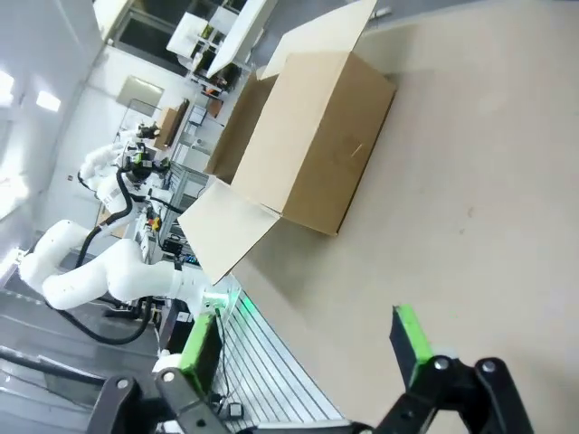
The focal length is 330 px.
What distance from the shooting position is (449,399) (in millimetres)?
88

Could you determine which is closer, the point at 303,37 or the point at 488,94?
the point at 488,94

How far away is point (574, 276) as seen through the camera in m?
0.203

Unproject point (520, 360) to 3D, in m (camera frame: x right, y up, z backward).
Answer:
(0.197, -0.119, -0.220)

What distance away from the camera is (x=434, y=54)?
1.349ft

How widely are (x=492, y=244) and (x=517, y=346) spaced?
0.336 feet

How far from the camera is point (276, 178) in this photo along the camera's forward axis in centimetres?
43.7

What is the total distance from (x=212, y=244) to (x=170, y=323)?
2.024m

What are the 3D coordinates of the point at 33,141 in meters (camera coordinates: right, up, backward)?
(-3.790, 1.204, -3.616)

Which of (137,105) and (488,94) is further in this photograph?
(137,105)

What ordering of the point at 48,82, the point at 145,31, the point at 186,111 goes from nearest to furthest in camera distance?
the point at 186,111, the point at 48,82, the point at 145,31

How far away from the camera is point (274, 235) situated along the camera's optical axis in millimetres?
632

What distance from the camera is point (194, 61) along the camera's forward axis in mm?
4516

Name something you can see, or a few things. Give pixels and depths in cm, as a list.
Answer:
- box [312, 154]: 41.9 cm

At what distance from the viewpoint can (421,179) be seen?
0.380m

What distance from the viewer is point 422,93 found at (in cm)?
41.4

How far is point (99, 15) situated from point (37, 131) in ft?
6.930

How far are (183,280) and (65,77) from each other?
4921 millimetres
